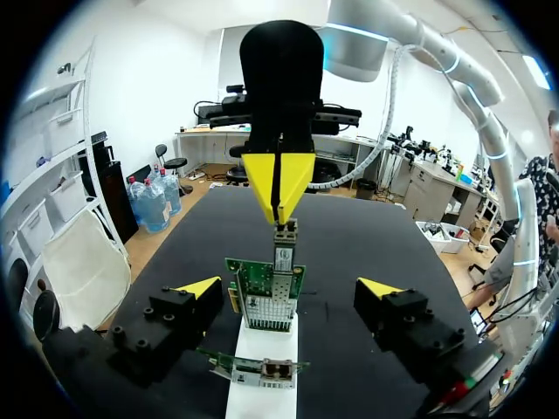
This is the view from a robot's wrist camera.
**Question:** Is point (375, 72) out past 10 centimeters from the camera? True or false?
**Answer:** true

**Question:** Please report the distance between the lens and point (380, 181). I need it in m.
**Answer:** 2.410 meters

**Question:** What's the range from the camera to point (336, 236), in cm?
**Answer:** 42.1 centimeters

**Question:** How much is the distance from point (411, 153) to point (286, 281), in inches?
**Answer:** 85.1 inches

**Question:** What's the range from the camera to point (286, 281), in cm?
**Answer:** 14.6 centimeters

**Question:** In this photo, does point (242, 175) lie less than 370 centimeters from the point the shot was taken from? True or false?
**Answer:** true

